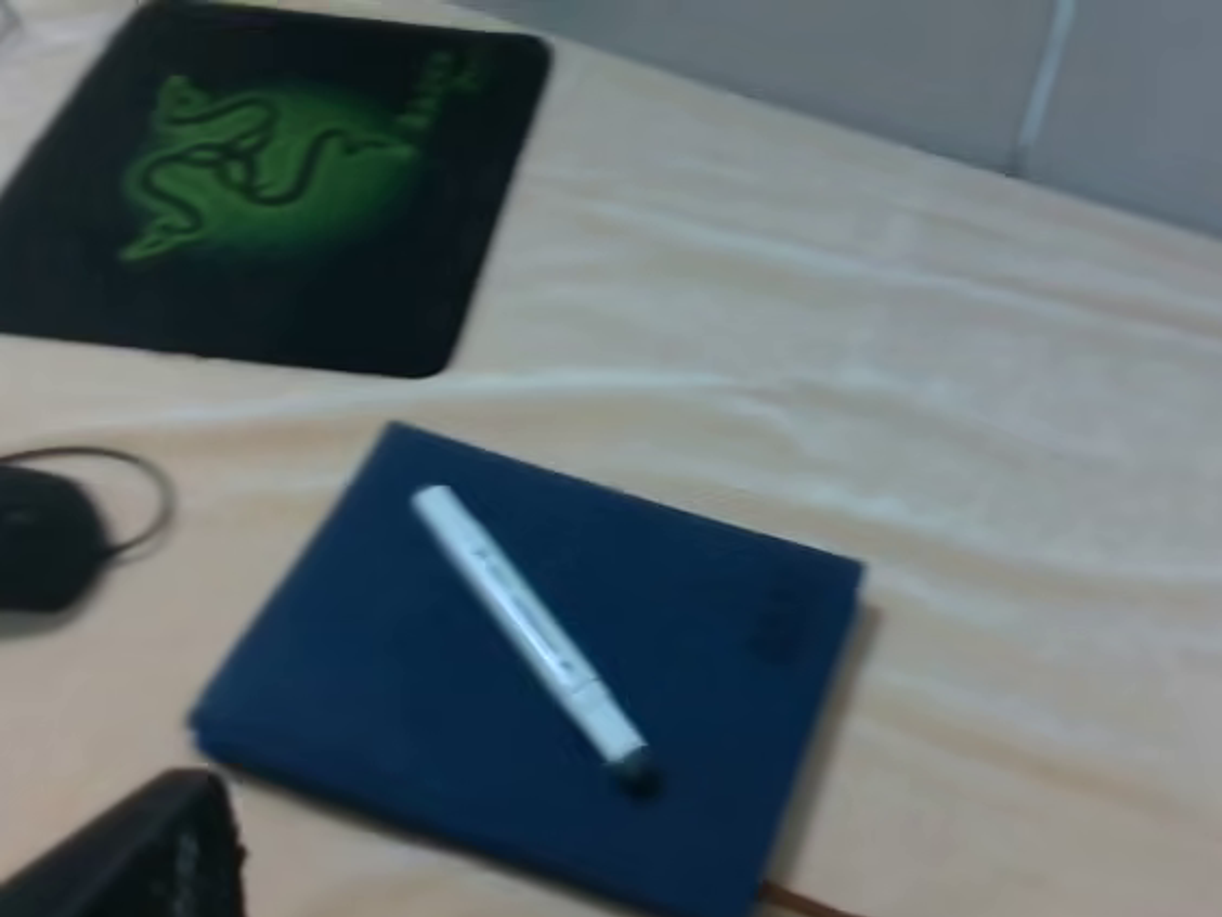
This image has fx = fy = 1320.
I'd like the distance from the camera to the notebook.
1. 47.3 cm
2. 21.9 cm
1
Does the notebook have a width larger than 30 cm?
1. No
2. Yes
1
